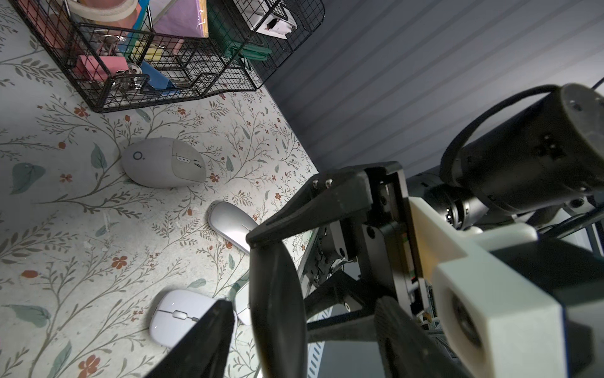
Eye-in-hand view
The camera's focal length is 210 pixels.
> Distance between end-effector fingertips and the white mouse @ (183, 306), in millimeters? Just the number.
225
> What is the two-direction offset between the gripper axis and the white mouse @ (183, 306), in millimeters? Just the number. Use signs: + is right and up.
[-140, -142]
